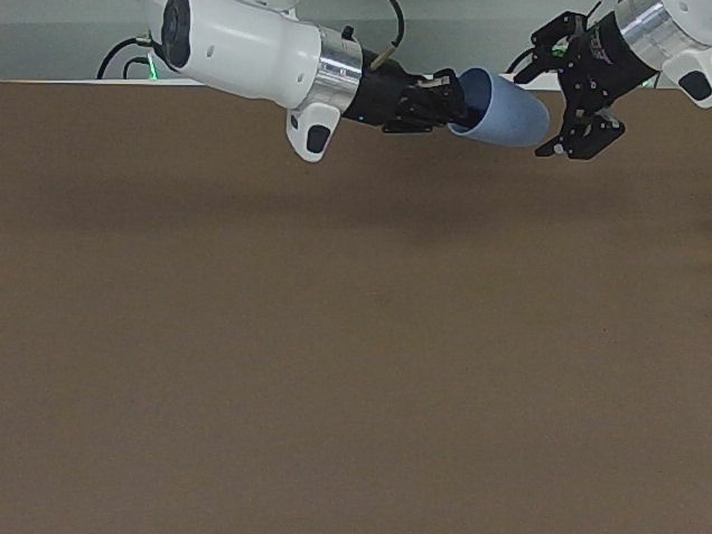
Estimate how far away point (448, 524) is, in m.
0.814
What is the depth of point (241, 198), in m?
1.089
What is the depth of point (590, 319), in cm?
97.7
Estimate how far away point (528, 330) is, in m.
0.965
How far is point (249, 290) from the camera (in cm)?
99.3
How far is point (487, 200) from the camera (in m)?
1.099
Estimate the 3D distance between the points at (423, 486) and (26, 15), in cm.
167.3
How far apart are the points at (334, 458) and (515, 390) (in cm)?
25.4
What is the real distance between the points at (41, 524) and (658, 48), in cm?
84.7
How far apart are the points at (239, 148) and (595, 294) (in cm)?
61.5
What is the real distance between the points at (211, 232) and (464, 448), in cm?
49.1
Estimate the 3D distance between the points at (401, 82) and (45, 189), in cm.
68.4
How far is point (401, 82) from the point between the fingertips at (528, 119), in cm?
16.1
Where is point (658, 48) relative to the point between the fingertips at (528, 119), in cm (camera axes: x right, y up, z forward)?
8.2, 3.8, -16.8
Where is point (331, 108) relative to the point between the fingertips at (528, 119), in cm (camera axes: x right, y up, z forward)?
-21.3, -0.3, -9.7
